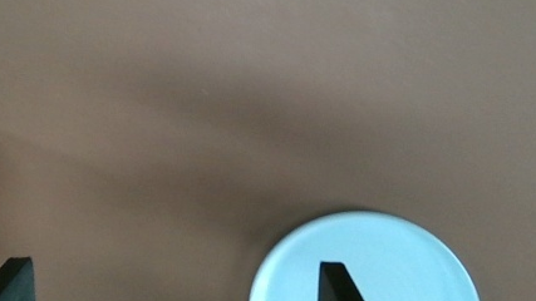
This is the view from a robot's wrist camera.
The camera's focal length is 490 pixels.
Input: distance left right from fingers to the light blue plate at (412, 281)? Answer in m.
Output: Estimate: 0.180 metres to the right.
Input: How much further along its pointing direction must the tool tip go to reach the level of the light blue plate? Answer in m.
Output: Looks like 0.226 metres.
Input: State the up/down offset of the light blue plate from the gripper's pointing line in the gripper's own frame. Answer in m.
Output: I'd say 0.123 metres down.
